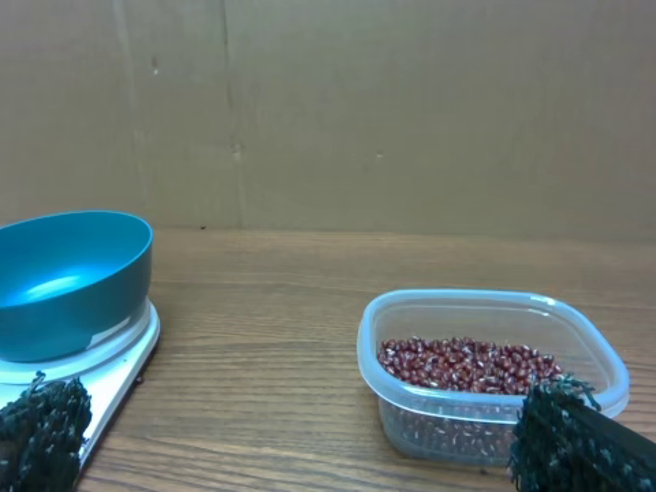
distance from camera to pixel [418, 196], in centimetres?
From where the picture was taken, pixel [418, 196] is about 60.3 cm away.
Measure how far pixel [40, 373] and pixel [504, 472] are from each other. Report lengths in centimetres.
The real-world distance between pixel [40, 373] and pixel [504, 472] is approximately 32.1 cm.
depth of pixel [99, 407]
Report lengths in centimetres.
Pixel [99, 407] has a depth from the camera of 30.8 cm.
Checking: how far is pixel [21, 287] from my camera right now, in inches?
Along the camera's viewing axis, pixel [21, 287] is 15.6 in out.
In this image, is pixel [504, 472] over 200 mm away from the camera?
yes
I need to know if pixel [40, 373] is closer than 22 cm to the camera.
no
